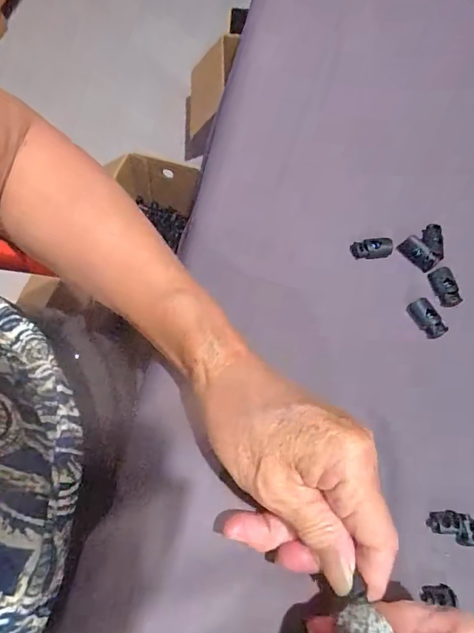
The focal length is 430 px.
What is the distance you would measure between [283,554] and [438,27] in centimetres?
69.1

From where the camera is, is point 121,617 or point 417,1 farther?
point 417,1

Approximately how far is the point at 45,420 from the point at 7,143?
0.166 metres

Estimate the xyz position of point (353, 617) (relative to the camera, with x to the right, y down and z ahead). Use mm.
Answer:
(50, 128, 183)

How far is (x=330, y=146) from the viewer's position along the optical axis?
0.900 m

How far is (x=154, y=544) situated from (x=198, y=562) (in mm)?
25

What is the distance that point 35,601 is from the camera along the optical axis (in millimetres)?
225

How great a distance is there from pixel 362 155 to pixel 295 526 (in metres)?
0.879

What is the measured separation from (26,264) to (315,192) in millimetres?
846

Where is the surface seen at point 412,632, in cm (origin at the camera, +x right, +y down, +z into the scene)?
(7.1, 12.8, 17.4)

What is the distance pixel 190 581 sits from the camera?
0.220m

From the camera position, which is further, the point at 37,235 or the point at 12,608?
the point at 37,235

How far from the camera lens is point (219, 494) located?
0.235 meters

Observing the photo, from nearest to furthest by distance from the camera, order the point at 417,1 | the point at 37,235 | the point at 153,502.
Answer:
the point at 153,502 < the point at 37,235 < the point at 417,1

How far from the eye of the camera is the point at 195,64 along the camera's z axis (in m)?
1.126

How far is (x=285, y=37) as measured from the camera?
2.099 feet

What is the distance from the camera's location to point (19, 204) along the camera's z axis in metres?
0.270

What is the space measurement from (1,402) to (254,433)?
0.152 meters

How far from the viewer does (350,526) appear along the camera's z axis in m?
0.192

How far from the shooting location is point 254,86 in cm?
78.3

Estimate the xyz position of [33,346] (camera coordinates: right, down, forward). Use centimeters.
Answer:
(-14.1, 2.1, 30.1)

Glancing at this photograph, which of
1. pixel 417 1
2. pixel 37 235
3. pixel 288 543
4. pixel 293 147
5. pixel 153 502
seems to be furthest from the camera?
pixel 293 147

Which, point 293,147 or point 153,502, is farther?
point 293,147
